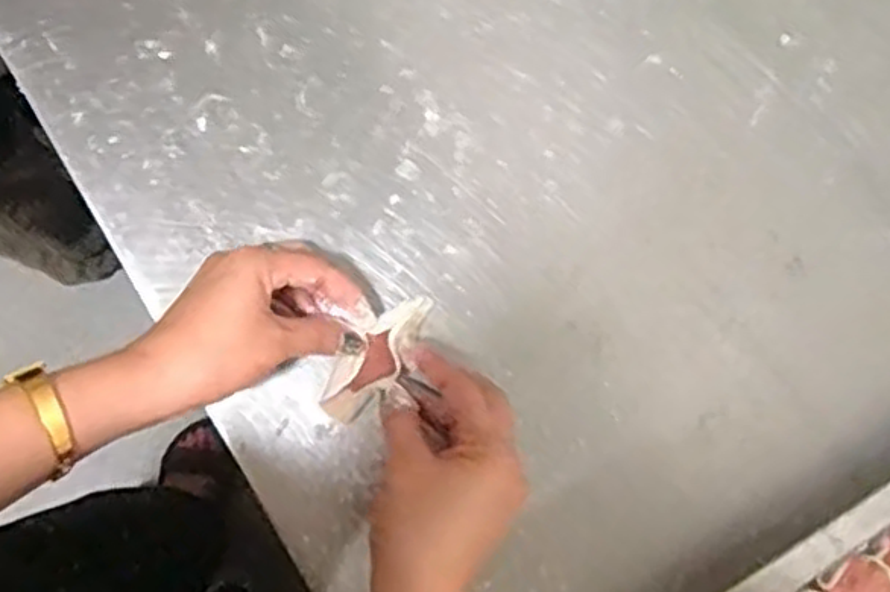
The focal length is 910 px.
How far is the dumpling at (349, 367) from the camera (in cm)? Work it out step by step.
Edge pixels: (323, 412), (433, 303)
Actual size ≈ 8.2 cm
Size in pixels = √((433 − 323)² + (412 − 303)²) = 155 px
Depth = focal length × actual size / size in pixels = 910 × 8.2 / 155 = 48.1 cm
